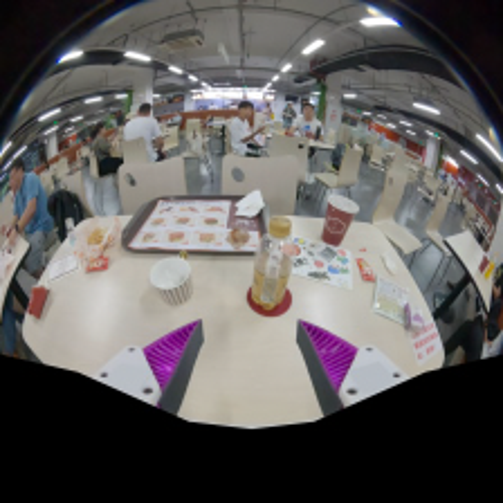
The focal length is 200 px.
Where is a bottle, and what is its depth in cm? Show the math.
Location: (272, 266)
Opposite edges: (257, 262), (290, 265)
Apparent span = sqrt((290 - 257)^2 + (265 - 262)^2) = 33 px
Actual span: about 4.8 cm
Depth = focal length * actual span / apparent span = 200 * 4.8 / 33 = 29.1 cm
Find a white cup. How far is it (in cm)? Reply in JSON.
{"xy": [171, 279], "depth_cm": 38.1}
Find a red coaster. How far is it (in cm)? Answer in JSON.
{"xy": [279, 311], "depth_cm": 36.0}
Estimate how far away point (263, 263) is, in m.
0.276
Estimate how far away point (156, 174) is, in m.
0.748
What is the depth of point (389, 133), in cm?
510.9
